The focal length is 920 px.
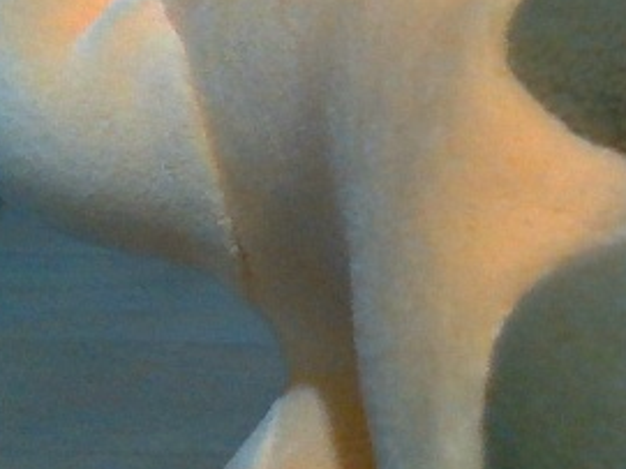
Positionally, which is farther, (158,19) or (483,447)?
(158,19)

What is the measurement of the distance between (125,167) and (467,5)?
0.06 meters

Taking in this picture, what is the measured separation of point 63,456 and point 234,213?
74.8 cm

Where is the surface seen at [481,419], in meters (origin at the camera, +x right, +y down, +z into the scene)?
(0.011, 0.013, 0.063)

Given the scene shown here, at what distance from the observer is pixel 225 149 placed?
0.11 metres

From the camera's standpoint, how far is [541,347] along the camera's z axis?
5.9cm

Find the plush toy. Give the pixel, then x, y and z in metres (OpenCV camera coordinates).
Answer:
[562, 45], at (0.017, -0.013, 0.061)

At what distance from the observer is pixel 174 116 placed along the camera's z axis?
0.12 metres

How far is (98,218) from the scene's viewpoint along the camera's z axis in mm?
126

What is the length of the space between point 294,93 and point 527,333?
45 mm

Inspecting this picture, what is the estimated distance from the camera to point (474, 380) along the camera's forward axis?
6.3 cm

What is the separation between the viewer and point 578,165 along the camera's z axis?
60 mm

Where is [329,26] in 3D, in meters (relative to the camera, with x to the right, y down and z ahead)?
(0.002, -0.020, 0.089)

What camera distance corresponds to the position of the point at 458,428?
6.4 cm

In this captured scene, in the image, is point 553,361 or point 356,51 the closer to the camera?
point 553,361

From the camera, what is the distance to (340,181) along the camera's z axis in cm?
8.4

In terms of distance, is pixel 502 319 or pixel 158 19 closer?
pixel 502 319
